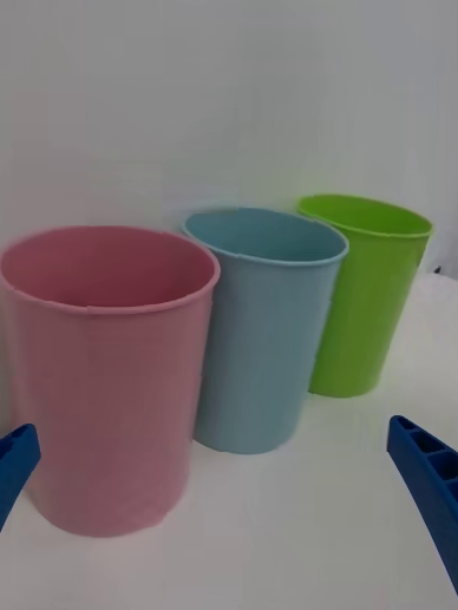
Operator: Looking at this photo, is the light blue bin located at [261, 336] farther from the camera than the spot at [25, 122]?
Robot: yes
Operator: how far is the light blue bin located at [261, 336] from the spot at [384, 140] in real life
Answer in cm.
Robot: about 42.4 centimetres
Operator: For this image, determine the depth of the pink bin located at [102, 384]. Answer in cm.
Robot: about 31.2 centimetres
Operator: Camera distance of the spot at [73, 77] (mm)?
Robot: about 364 millimetres
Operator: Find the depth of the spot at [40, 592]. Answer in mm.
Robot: about 342 millimetres
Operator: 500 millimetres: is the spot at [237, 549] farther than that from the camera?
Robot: no
